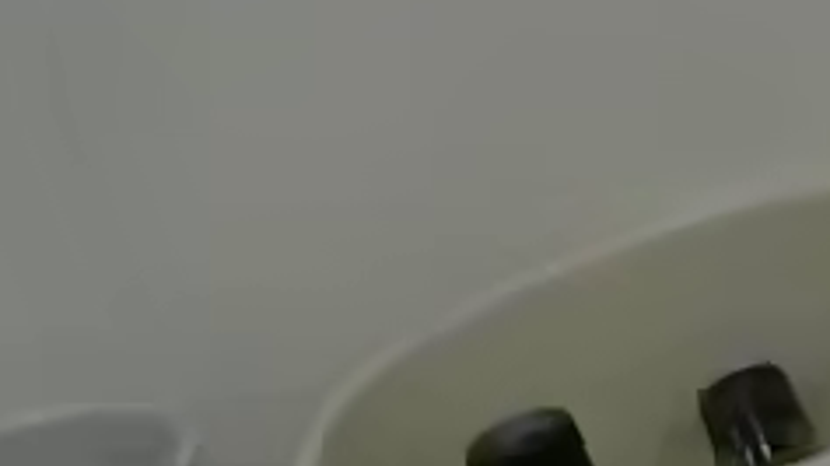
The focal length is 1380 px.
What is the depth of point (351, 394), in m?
0.37
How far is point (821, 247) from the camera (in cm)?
40.7
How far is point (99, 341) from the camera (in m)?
0.47
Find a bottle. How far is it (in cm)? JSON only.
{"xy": [744, 425], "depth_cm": 40.2}
